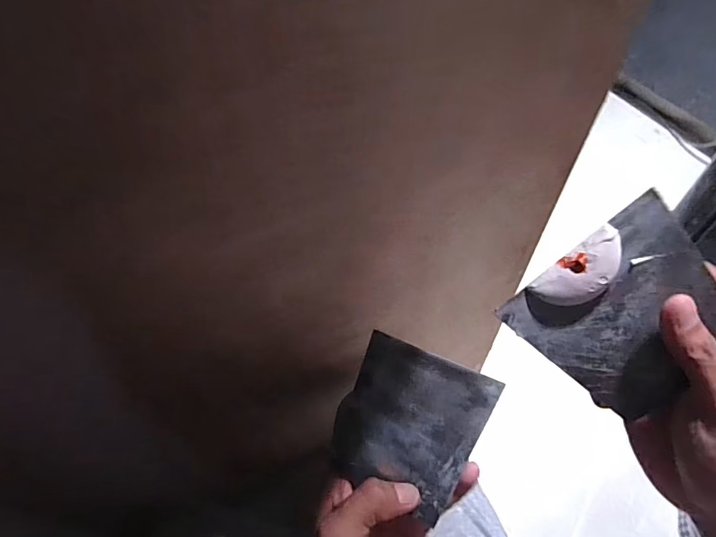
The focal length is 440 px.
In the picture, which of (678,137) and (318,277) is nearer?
(318,277)

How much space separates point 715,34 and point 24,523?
1785mm

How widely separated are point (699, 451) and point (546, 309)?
10.3 cm

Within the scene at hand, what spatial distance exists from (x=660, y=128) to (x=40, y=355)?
5.596 ft

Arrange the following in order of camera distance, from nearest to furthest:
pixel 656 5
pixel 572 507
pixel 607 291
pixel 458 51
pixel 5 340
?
pixel 607 291 → pixel 458 51 → pixel 5 340 → pixel 572 507 → pixel 656 5

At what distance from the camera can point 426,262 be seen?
51.6 cm

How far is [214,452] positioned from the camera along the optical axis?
60.5cm

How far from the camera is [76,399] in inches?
19.91

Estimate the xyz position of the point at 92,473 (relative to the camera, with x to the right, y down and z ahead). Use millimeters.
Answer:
(-326, 251, 531)

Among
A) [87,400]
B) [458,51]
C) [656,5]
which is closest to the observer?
[458,51]

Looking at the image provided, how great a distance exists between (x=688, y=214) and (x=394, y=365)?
772 mm

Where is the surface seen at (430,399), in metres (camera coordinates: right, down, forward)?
(0.049, 0.089, 0.292)

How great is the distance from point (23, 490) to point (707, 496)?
1.929 ft

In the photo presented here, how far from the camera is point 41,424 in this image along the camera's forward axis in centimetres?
46.3

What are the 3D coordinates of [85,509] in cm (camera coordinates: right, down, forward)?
(-32.8, 29.1, 52.2)

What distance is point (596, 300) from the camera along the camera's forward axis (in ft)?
0.828

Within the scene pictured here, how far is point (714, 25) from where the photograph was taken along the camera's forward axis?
1.204m

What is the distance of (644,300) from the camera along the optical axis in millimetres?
246

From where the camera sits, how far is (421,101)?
0.333m

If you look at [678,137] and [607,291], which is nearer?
[607,291]

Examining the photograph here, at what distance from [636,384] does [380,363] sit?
15.7 centimetres

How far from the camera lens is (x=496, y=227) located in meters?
0.532

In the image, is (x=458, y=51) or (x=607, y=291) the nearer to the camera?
(x=607, y=291)
